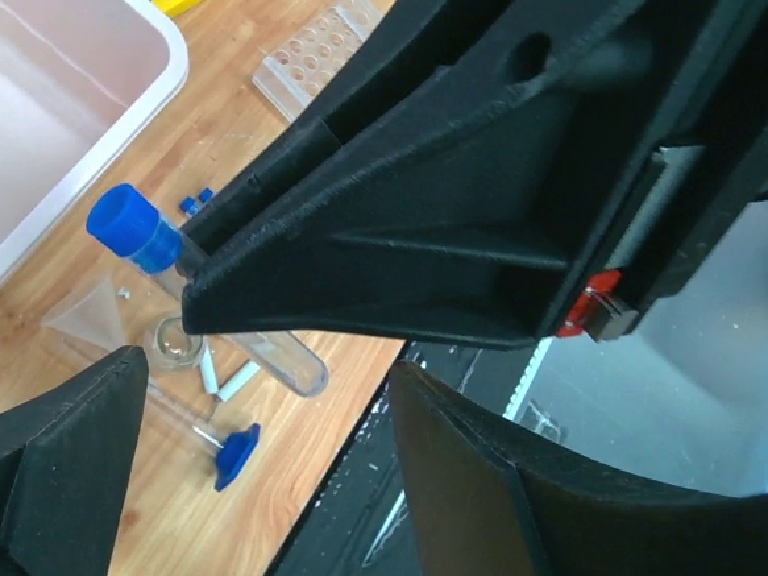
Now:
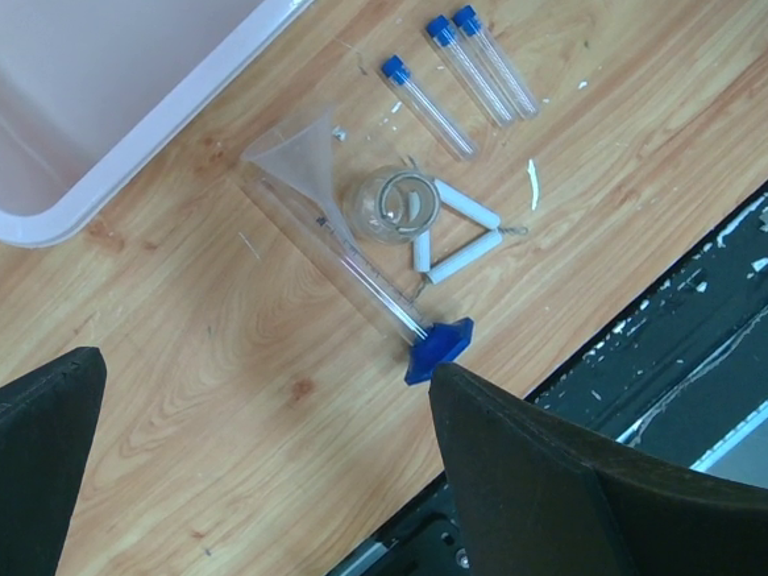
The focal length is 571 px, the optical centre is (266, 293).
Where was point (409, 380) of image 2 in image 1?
[218, 487]
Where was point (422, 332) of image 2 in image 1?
[221, 444]
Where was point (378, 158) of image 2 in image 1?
[159, 308]
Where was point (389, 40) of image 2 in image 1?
hidden
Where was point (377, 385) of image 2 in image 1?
[195, 500]
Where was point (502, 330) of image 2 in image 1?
[288, 429]
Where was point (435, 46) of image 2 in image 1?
[187, 217]
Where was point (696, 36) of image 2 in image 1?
hidden
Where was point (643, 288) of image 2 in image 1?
[384, 373]
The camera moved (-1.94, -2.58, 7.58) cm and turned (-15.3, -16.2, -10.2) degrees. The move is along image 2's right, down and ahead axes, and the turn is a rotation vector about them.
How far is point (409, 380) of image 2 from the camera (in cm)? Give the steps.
Match in image 1: (218, 487)
Lens distortion: small
Without the rotation = (218, 487) rotated by (15.3, 16.2, 10.2) degrees = (360, 332)
Shift in x = 360 - 409 = -49 px
Pixels from centre = 360 - 266 = 94 px
Depth = (focal length × move right - pixels from centre × move ahead) / shift = (571 × (-1.94) - 94 × 7.58) / (-49) = (-1107.74 - 712.52) / (-49) = -1820.26 / (-49) = 37.1 cm
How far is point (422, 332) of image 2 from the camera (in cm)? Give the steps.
Match in image 1: (221, 444)
Lens distortion: small
Without the rotation = (221, 444) rotated by (15.3, 16.2, 10.2) degrees = (371, 293)
Shift in x = 371 - 422 = -51 px
Pixels from centre = 371 - 266 = 105 px
Depth = (focal length × move right - pixels from centre × move ahead) / shift = (571 × (-1.94) - 105 × 7.58) / (-51) = (-1107.74 - 795.9) / (-51) = -1903.64 / (-51) = 37.3 cm
